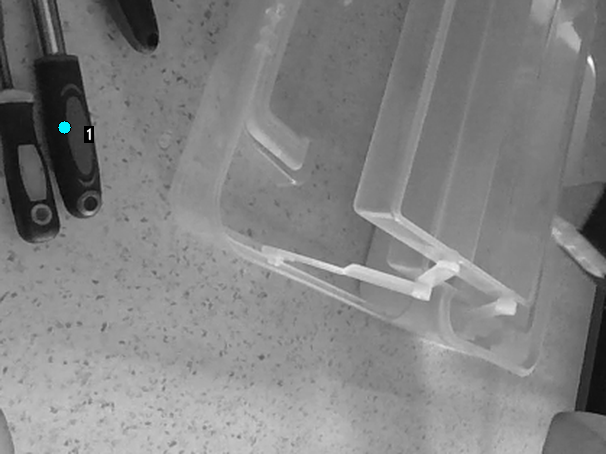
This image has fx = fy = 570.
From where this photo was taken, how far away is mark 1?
22.7cm.

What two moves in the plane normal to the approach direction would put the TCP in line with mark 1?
Left 8.6cm; up 0.8cm.

